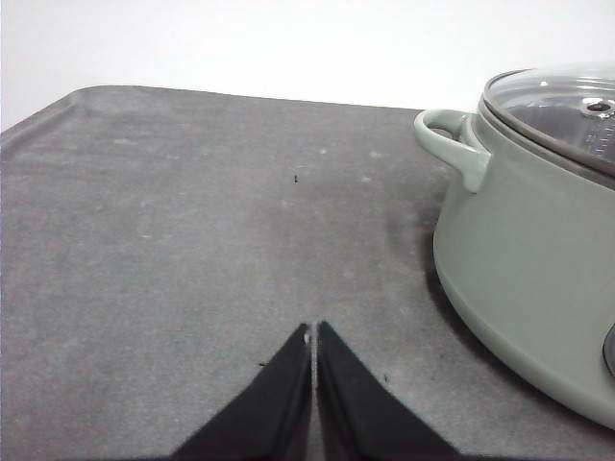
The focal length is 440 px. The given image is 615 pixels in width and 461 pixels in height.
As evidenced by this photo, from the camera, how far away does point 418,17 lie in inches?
25.64

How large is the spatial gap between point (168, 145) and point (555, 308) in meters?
0.450

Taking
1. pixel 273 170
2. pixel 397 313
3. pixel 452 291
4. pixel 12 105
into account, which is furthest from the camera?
pixel 12 105

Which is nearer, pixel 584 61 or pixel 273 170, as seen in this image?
pixel 273 170

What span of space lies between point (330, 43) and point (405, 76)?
0.130 meters

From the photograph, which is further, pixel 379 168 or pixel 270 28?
pixel 270 28

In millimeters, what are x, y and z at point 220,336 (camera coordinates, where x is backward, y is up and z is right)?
(-276, -67, -63)

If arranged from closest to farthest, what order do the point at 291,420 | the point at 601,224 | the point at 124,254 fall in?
the point at 291,420, the point at 601,224, the point at 124,254

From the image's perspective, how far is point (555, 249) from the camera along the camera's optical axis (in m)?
0.205

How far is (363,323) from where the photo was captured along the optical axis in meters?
0.295

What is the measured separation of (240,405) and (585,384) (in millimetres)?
207

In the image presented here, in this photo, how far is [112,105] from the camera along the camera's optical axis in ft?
2.063

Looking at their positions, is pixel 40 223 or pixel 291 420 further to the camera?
pixel 40 223

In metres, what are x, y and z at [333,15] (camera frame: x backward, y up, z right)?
(-0.649, 0.317, 0.021)

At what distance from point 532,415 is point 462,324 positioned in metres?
0.072

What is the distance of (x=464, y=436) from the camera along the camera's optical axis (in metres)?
0.230

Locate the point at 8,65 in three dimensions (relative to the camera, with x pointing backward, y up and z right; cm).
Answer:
(-67.1, 25.3, -48.0)

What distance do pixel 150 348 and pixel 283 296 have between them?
9.3 centimetres

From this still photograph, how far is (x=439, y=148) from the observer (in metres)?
0.249

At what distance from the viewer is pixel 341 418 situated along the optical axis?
7.6 cm

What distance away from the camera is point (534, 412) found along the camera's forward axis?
246mm

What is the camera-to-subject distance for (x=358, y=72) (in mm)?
694

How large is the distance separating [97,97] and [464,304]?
615 mm
